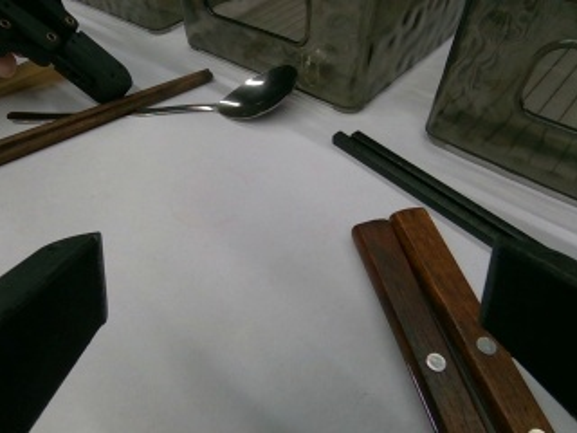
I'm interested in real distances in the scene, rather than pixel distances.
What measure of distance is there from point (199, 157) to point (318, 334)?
11.3cm

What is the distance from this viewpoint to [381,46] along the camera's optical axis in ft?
0.688

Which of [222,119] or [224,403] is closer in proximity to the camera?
[224,403]

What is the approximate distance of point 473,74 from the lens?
0.177m

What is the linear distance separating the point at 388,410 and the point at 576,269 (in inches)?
3.01

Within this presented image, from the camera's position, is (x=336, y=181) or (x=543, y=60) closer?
(x=543, y=60)

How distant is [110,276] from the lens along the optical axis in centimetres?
15.8

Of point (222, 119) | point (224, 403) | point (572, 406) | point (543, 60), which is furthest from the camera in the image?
point (222, 119)

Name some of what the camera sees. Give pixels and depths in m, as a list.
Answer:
- wooden handles [433, 316]: 0.138 m

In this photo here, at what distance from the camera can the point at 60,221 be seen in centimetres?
17.9

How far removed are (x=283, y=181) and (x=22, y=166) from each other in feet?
0.480

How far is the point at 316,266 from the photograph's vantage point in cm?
16.1

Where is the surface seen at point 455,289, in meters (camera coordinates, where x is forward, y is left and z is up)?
(0.144, -0.058, -0.026)

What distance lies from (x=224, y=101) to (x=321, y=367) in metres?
0.156

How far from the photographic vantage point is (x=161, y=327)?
14.4 cm

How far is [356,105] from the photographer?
0.734ft

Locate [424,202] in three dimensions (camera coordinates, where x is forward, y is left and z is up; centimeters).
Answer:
(18.4, -6.1, 0.6)

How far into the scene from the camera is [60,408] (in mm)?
124
